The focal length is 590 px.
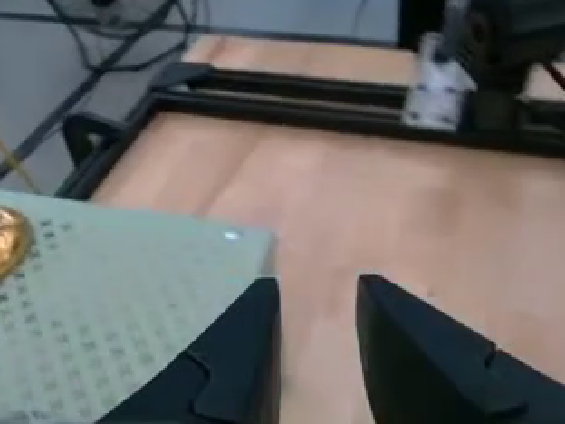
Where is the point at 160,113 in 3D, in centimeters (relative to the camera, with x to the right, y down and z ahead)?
(-14.1, -11.4, 66.7)

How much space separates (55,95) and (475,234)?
7.179 ft

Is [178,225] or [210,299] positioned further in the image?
[178,225]

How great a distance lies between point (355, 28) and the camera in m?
2.557

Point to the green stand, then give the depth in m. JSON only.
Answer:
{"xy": [111, 318], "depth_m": 0.296}

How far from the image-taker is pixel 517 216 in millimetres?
511

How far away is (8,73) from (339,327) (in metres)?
2.489

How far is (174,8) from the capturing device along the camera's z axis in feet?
8.695

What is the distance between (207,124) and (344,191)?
188 mm

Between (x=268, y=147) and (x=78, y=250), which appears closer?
(x=78, y=250)

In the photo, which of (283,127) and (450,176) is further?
(283,127)

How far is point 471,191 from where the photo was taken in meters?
0.538

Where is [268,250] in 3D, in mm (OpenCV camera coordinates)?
(-8, 21, 324)

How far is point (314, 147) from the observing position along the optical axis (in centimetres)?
60.2

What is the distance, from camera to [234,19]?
271.2 centimetres

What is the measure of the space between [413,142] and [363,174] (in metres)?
0.070

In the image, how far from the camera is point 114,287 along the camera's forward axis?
0.310 m

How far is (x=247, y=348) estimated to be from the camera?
0.076 metres
